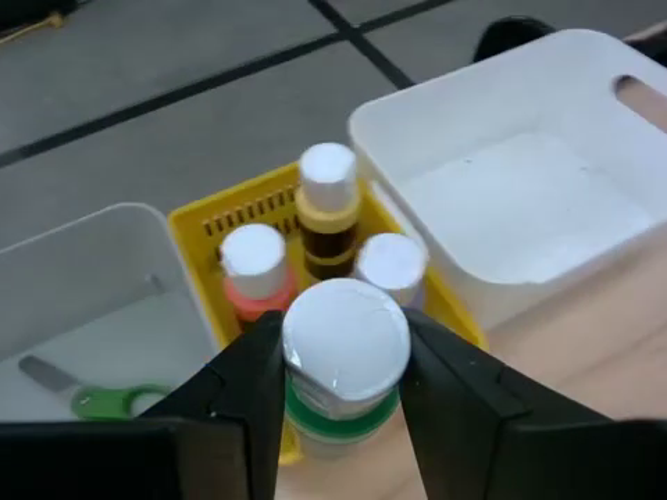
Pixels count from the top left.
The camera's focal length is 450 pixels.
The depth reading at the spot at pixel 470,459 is 6.8 centimetres.
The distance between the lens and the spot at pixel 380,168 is 24.0 centimetres.
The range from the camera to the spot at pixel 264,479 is 7.4 centimetres.
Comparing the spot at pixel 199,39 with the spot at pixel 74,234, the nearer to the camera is the spot at pixel 74,234.
